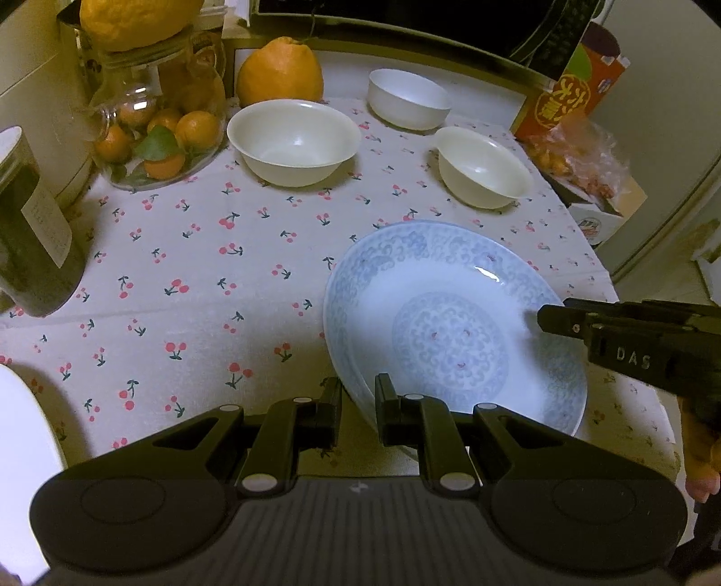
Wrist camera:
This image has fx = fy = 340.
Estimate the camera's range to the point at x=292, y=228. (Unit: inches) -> 9.9
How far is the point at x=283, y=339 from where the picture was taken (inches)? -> 8.0
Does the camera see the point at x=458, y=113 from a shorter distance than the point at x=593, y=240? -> Yes
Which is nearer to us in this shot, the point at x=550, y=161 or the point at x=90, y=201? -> point at x=90, y=201
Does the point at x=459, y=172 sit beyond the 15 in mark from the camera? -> No
